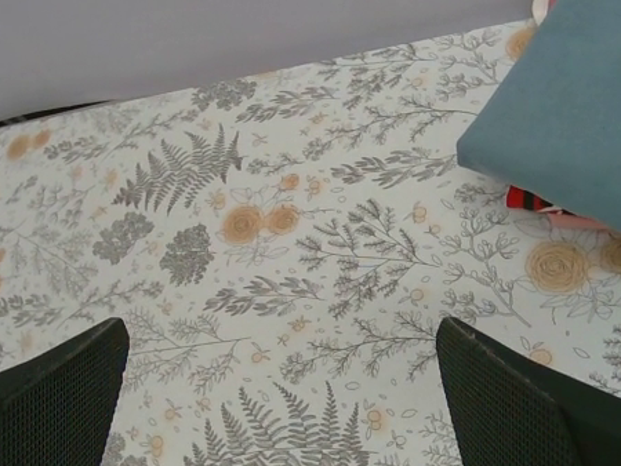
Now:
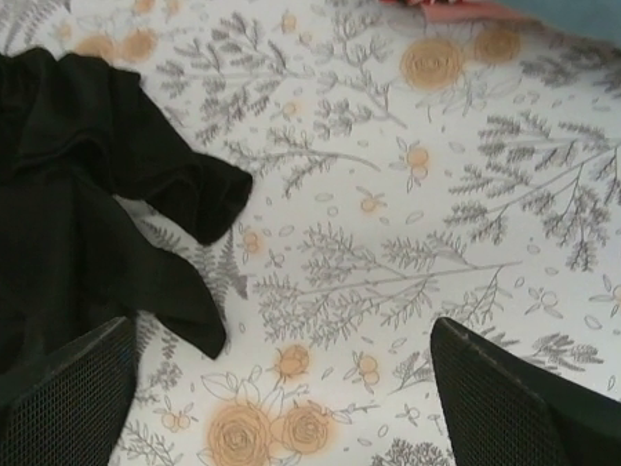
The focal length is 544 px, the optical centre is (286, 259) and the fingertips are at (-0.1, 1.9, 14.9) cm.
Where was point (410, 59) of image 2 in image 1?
[535, 260]
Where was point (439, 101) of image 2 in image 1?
[564, 304]
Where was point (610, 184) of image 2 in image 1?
out of view
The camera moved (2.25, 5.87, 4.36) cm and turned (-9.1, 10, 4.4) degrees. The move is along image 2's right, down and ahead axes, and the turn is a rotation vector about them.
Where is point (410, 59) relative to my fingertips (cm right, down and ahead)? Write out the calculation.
Same point in image 1: (535, 260)
Lens distortion: small
Corrected for the turn = (535, 260) rotated by (9.1, -10, -4.4) degrees = (426, 161)
Disparity in y = 161 − 59 = 102 px
Pixels from centre = 161 − 259 = -98 px
Depth = (focal length × move down − pixels from centre × move ahead) ÷ disparity = (544 × 5.87 − (-98) × 4.36) ÷ 102 = (3193.28 − (-427.28)) ÷ 102 = 3620.56 ÷ 102 = 35.5 cm
Right of the camera = (x − centre x) × depth ÷ focal length = (410 − 286) × 35.5 ÷ 544 = 8.1 cm
Down from the camera = (y − centre y) × depth ÷ focal length = (59 − 259) × 35.5 ÷ 544 = -13.1 cm
From the fingertips = (right, down, depth) − fingertips = (8.1, -13.1, 35.5) − (-0.1, 1.9, 14.9) = (8.2, -15.0, 20.6) cm
Is that point where the fingertips would close? no
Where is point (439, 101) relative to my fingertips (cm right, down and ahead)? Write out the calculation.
Same point in image 1: (564, 304)
Lens distortion: small
Corrected for the turn = (564, 304) rotated by (9.1, -10, -4.4) degrees = (453, 201)
Disparity in y = 201 − 101 = 100 px
Pixels from centre = 201 − 259 = -58 px
Depth = (focal length × move down − pixels from centre × move ahead) ÷ disparity = (544 × 5.87 − (-58) × 4.36) ÷ 100 = (3193.28 − (-252.88)) ÷ 100 = 3446.16 ÷ 100 = 34.5 cm
Right of the camera ≈ 9.8 cm
Down from the camera ≈ -10.1 cm
From the fingertips = (right, down, depth) − fingertips = (9.8, -10.1, 34.5) − (-0.1, 1.9, 14.9) = (9.9, -12.0, 19.6) cm
Is that point where the fingertips would close? no
